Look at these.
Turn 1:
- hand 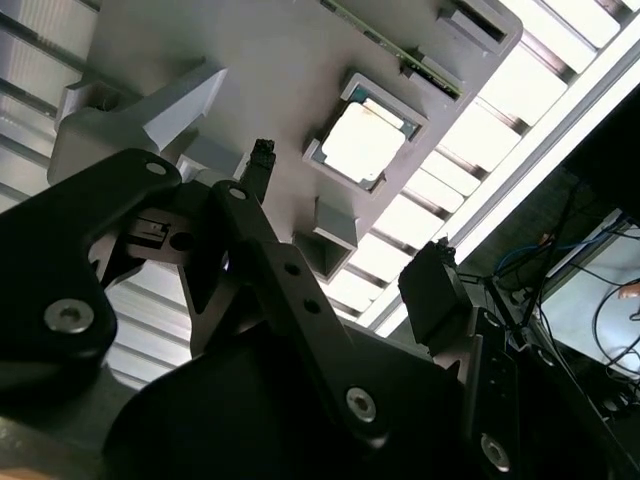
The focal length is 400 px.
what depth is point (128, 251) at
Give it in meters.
approx. 0.095 metres
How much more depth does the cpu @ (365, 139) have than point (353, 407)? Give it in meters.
approx. 0.188 metres
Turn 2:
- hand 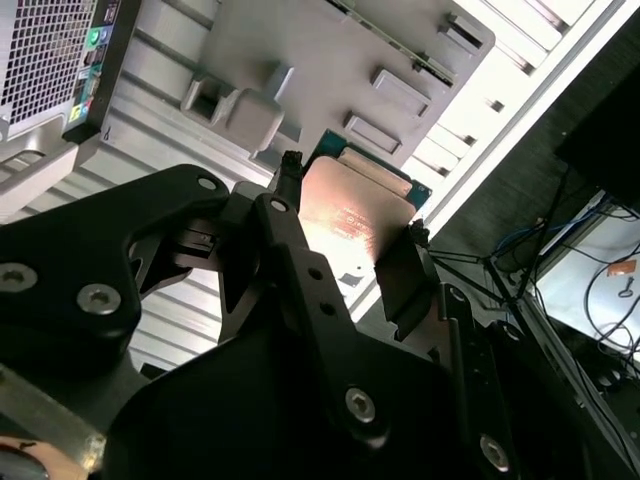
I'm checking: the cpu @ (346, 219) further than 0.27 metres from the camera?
nope
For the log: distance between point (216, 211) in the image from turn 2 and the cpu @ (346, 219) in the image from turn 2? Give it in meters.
approx. 0.056 metres
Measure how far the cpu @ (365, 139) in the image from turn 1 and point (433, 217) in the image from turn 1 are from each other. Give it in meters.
approx. 0.093 metres
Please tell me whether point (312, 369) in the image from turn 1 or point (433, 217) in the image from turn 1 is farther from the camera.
point (433, 217) in the image from turn 1
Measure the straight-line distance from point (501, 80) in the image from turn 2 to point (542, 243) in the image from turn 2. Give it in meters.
approx. 1.003 metres
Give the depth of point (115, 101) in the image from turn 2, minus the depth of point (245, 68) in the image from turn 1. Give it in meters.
0.139 metres
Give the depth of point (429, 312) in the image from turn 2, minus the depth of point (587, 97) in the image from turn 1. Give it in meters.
-0.140 metres
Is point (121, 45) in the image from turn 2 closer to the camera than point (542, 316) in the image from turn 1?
yep
